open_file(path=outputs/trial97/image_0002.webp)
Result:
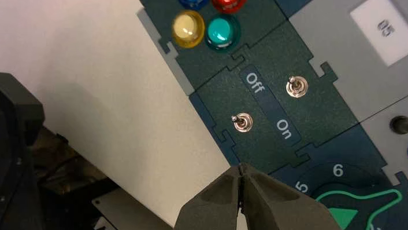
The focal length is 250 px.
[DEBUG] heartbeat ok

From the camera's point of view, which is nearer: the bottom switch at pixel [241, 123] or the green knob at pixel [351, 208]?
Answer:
The green knob sits closer.
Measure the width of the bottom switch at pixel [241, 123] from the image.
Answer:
0.017 meters, roughly.
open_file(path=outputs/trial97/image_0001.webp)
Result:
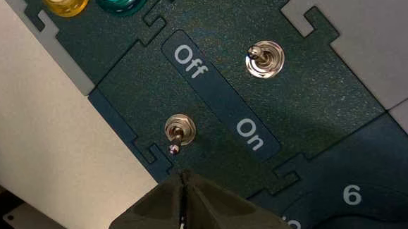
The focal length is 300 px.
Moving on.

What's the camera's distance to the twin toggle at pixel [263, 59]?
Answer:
About 0.140 meters from the camera.
